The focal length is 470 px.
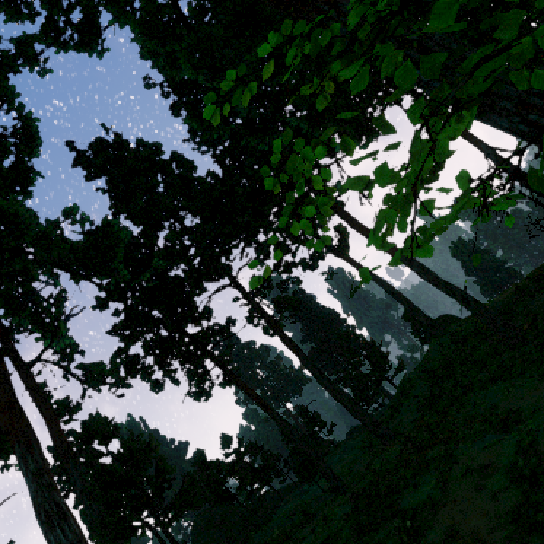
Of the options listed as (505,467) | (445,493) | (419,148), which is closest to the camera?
(419,148)

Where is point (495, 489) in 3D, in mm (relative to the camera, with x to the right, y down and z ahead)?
(5799, 5663, 11980)

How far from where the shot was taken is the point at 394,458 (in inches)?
894

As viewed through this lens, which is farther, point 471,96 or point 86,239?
point 86,239

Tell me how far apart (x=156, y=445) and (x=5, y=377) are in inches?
978

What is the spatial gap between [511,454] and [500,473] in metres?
0.61

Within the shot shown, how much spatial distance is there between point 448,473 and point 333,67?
15903mm

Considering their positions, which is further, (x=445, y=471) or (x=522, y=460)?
(x=445, y=471)

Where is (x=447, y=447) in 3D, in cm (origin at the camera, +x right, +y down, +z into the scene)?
(707, 710, 1868)

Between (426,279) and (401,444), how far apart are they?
8663 mm

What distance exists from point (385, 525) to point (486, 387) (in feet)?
33.8

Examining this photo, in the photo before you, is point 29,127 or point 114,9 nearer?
point 114,9

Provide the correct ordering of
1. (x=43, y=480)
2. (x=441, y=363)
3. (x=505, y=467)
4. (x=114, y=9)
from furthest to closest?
(x=441, y=363) → (x=505, y=467) → (x=114, y=9) → (x=43, y=480)

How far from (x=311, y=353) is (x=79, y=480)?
127ft

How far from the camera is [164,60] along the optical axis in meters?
13.0

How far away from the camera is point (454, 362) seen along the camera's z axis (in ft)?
93.8

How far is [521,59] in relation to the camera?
6.75 feet

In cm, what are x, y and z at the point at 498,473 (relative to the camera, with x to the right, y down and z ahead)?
(620, 554, 1267)

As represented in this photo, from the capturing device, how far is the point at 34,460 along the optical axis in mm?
10432

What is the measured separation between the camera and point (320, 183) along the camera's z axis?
2277 millimetres

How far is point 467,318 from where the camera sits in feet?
116

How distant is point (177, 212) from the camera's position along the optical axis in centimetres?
3180

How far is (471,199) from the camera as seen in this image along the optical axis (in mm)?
2367
